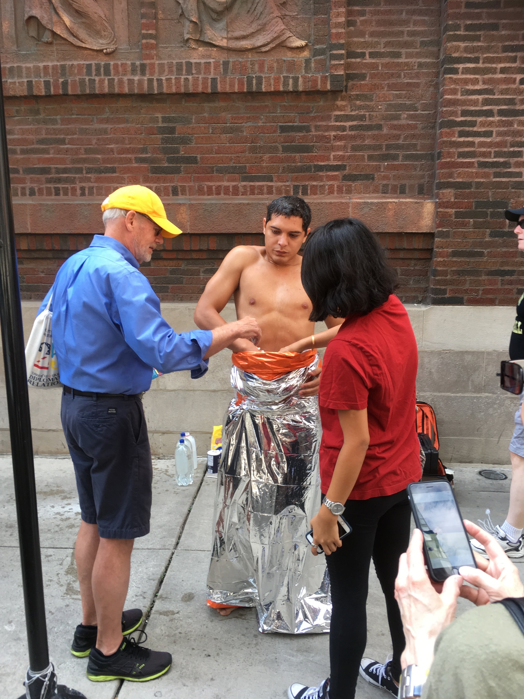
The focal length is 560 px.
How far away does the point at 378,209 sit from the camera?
4.65 m

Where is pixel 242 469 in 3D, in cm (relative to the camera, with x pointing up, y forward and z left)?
(-56, 264, 9)

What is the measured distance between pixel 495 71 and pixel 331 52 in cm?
130

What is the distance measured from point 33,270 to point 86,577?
131 inches

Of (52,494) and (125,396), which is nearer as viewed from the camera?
(125,396)

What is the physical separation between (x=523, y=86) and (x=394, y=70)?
3.31 ft

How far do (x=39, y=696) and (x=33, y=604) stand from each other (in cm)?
35

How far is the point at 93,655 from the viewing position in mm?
2340

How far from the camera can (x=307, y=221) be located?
288 cm

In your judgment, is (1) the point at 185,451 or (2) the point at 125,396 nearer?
(2) the point at 125,396

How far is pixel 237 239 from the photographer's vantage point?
479 centimetres

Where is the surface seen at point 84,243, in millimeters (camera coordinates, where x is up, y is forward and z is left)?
(912, 4871, 1536)

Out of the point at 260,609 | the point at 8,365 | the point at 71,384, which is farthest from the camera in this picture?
the point at 260,609

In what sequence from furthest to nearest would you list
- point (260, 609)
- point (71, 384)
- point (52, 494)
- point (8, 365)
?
point (52, 494) → point (260, 609) → point (71, 384) → point (8, 365)

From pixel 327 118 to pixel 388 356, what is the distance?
3452mm

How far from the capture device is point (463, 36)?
14.4 ft

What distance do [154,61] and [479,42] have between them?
2583 mm

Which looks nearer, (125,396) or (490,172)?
(125,396)

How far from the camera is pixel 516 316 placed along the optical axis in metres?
3.74

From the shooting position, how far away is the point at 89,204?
475 centimetres

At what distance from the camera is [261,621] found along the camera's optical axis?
2.65 m

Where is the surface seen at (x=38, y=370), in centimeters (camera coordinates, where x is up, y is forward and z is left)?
(-8, 231, 92)

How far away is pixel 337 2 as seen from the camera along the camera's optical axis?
442cm
